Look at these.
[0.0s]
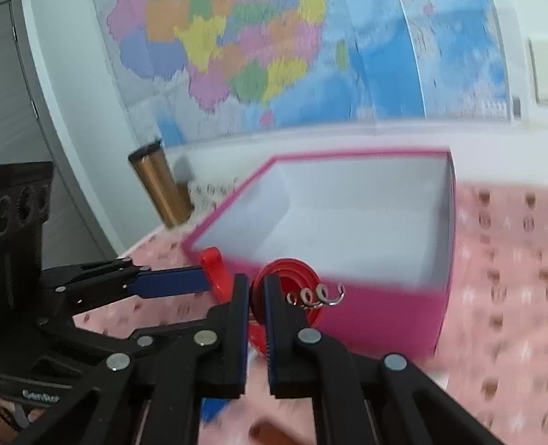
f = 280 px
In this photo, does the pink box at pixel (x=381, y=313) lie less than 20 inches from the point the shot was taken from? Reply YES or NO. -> YES
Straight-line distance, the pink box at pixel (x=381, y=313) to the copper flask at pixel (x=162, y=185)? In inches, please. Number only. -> 20.4
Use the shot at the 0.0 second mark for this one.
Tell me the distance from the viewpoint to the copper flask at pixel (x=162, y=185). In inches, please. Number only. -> 22.6
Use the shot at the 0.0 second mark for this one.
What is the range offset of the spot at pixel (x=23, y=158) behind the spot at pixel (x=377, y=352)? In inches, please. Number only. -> 28.1
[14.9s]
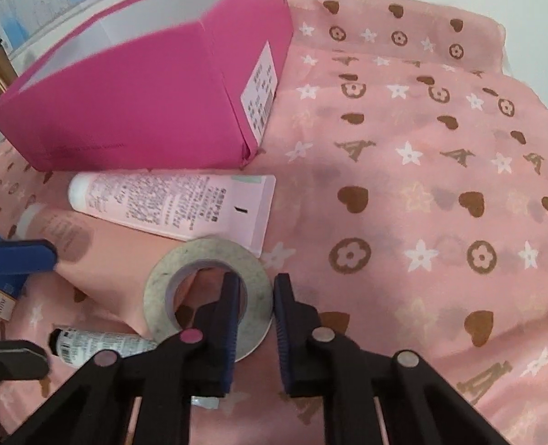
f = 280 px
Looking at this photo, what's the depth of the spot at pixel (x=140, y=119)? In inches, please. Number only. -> 6.2
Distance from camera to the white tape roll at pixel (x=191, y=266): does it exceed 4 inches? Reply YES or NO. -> YES
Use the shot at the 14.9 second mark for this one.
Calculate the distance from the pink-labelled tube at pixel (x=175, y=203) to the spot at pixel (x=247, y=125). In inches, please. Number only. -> 2.6
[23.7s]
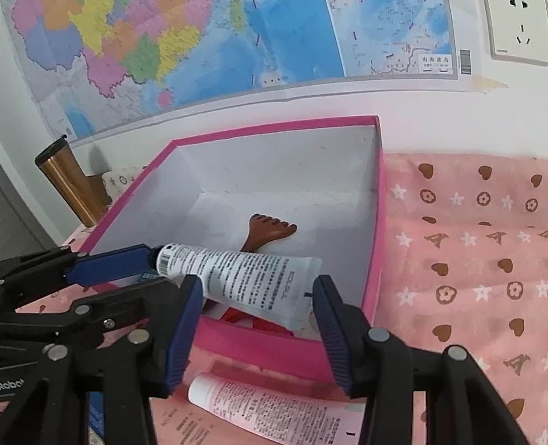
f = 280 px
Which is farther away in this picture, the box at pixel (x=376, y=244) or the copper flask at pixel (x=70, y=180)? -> copper flask
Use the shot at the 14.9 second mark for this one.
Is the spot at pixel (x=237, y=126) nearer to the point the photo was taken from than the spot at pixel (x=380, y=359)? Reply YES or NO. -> NO
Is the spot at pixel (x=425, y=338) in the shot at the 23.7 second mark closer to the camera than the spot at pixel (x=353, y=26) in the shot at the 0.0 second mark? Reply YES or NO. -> YES
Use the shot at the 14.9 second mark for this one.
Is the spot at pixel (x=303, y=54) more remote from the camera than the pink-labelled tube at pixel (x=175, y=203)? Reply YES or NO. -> YES
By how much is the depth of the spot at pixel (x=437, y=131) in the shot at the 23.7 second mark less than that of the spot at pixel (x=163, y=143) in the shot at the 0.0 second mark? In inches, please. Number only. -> 16.5
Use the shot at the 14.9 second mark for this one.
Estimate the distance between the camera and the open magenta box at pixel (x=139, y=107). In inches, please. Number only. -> 5.8
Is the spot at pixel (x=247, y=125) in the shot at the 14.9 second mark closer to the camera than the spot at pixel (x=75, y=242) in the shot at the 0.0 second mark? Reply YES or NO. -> YES
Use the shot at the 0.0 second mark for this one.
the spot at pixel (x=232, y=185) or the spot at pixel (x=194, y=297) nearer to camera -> spot at pixel (x=194, y=297)
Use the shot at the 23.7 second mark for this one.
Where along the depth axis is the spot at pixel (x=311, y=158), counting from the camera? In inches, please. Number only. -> 13.3
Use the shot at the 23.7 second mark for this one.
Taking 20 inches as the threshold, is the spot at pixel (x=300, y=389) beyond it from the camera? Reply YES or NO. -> NO
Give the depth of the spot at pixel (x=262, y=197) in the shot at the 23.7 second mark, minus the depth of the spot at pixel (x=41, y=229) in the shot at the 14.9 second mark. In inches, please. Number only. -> 9.8
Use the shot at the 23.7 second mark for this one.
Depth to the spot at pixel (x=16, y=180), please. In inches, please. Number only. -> 37.8
